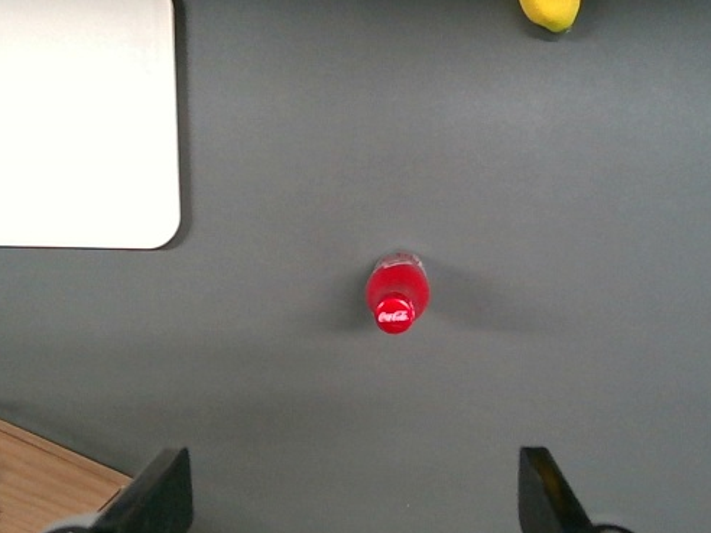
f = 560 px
Prompt: Report the depth value at the spot at (x=572, y=100).
a. 1893 millimetres
b. 965 millimetres
c. 492 millimetres
Response: c

Prompt: Distance of the spot at (x=257, y=223) from the lens?
a. 303 millimetres
b. 172 millimetres
c. 938 millimetres
d. 533 millimetres
Response: d

Prompt: In the actual world, the spot at (x=376, y=207) is how far from the spot at (x=698, y=497)?
a. 152 millimetres
b. 432 millimetres
c. 256 millimetres
Response: b

Prompt: Taking depth into account, what's the distance between the spot at (x=385, y=509) and the spot at (x=494, y=25)?
a. 775 millimetres
b. 1253 millimetres
c. 480 millimetres
Response: c

Prompt: From the camera, how far is the spot at (x=494, y=25)?
a. 489 millimetres
b. 1028 millimetres
Response: a

Prompt: Where along the depth axis is the spot at (x=372, y=464), counting from the camera?
a. 560 millimetres
b. 261 millimetres
c. 2586 millimetres
d. 1204 millimetres
Response: a

